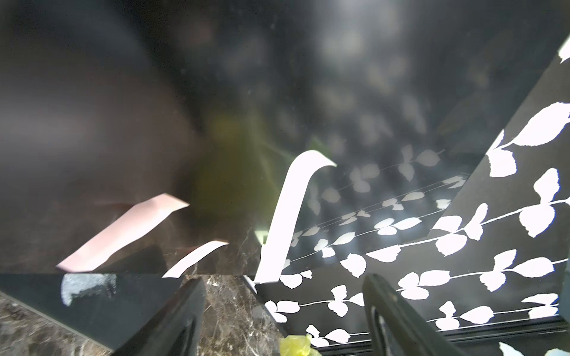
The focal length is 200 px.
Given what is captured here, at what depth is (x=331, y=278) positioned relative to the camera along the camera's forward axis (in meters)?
0.70

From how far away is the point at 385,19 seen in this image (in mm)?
78

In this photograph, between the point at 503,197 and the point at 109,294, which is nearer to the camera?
the point at 109,294

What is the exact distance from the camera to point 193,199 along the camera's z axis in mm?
132

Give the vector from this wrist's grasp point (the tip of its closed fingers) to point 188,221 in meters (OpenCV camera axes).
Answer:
(-0.069, -0.017, 0.055)

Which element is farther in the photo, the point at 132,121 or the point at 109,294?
the point at 109,294

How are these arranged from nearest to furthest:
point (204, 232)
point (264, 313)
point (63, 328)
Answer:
point (204, 232), point (63, 328), point (264, 313)

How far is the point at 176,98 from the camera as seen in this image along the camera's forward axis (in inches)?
3.23

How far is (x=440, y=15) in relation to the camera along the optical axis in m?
0.08

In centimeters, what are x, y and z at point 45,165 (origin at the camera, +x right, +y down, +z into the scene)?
(-10.3, -0.3, 8.7)

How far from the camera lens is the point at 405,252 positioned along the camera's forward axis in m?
0.61

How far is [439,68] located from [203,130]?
0.386 ft

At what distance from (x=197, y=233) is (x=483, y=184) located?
0.67 metres

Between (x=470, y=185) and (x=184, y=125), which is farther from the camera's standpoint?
(x=470, y=185)

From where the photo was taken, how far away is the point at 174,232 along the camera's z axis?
155 mm

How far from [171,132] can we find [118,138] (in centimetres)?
2.1

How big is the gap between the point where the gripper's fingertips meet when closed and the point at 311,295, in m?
0.76

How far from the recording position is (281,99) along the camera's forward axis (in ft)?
0.31

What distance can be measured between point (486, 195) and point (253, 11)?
2.306ft

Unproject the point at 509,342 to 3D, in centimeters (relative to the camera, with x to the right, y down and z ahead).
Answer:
(78.1, 53.9, 68.1)

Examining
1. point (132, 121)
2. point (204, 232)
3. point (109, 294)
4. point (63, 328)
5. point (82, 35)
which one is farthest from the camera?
point (109, 294)

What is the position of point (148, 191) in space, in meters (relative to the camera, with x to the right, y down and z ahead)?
(-0.075, 0.010, 0.114)

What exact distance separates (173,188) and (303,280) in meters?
0.71

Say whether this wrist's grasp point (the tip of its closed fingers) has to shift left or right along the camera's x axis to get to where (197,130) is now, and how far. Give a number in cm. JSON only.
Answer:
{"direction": "left", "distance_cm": 3.9}

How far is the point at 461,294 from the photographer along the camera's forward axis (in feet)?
2.18

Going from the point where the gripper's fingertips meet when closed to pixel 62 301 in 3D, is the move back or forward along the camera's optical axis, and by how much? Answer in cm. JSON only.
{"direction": "forward", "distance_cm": 18.2}

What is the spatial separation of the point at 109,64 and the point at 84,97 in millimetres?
17
